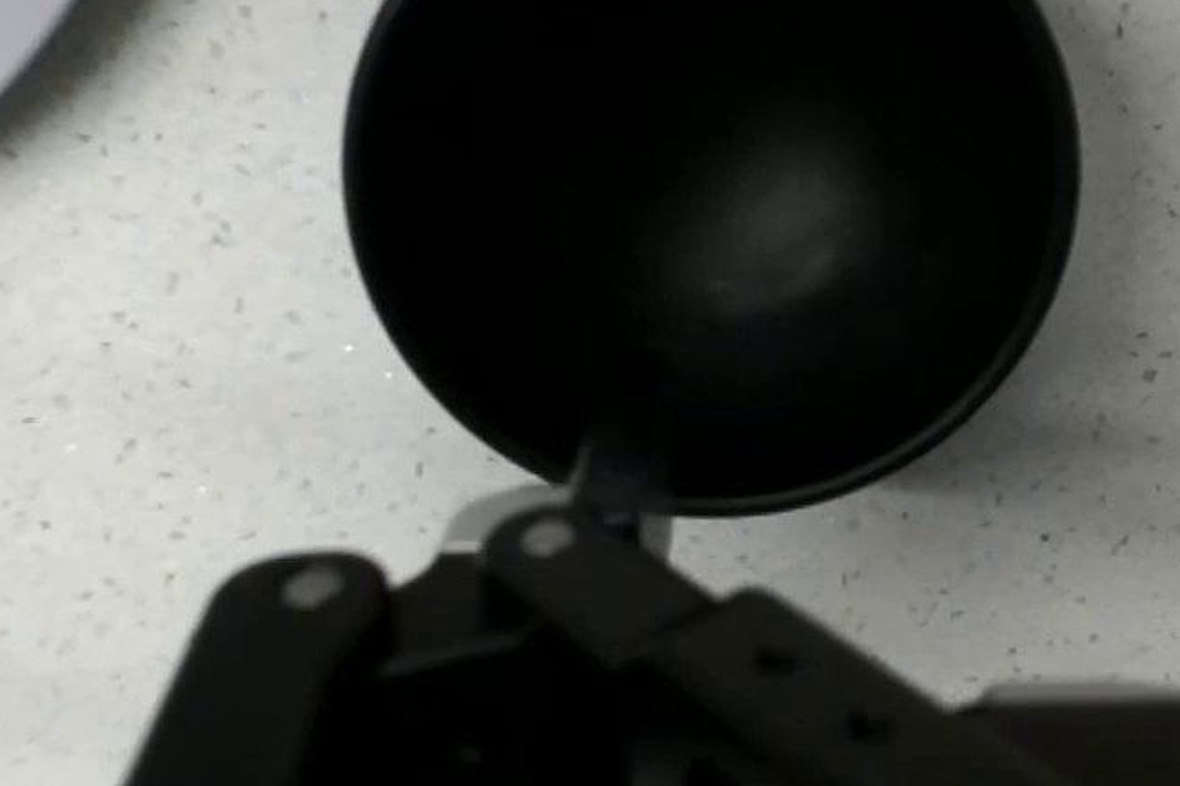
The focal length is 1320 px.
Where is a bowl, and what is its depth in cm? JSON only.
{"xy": [712, 157], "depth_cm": 25.9}
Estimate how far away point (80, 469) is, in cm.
29.9
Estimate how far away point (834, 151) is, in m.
0.26
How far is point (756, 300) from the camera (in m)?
0.26
